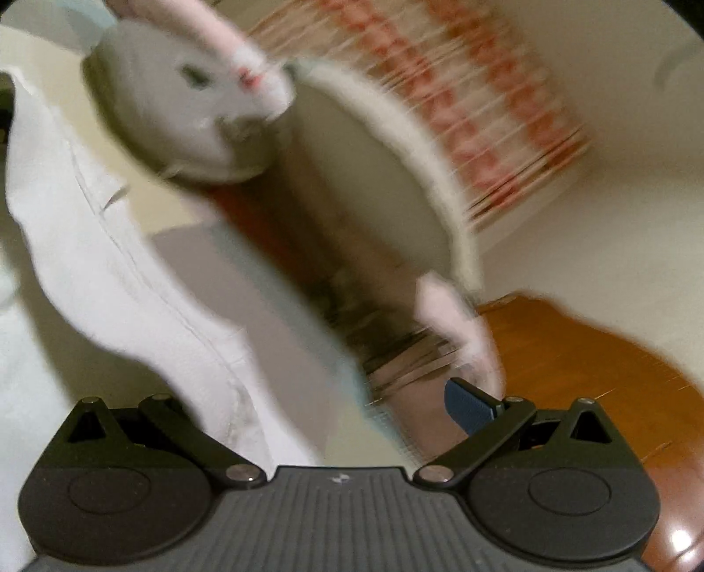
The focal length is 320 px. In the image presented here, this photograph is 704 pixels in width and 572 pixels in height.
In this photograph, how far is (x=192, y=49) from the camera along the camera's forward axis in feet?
1.24

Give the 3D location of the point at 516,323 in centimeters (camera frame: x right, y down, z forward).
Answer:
(70.8, 7.8, 118.6)

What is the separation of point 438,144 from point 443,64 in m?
0.65

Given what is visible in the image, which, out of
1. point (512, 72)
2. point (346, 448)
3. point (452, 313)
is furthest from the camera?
point (512, 72)

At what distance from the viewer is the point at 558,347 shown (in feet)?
3.00

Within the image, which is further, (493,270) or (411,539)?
(493,270)

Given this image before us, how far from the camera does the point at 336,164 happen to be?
0.42m

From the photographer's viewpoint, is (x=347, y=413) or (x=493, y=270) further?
(x=493, y=270)

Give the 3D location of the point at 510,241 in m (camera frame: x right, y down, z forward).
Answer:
(1.213, -0.445, 2.096)

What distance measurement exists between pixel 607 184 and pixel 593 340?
167.4 centimetres

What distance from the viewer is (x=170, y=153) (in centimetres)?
28.3

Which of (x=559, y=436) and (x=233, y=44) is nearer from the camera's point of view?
(x=559, y=436)

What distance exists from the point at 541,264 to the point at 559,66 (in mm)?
1647

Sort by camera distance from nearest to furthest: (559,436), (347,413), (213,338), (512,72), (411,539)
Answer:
(411,539) < (559,436) < (213,338) < (347,413) < (512,72)

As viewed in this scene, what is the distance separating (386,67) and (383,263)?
2.06 meters

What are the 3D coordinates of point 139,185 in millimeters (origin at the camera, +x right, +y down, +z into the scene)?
(-191, -113, 257)

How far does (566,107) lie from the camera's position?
5.966ft

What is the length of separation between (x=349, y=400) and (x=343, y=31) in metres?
2.48

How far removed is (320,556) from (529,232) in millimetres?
2424

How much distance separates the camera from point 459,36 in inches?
67.82

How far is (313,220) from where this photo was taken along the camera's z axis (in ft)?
1.77

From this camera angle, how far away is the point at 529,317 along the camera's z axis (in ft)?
3.87

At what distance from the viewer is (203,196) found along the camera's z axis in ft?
1.24
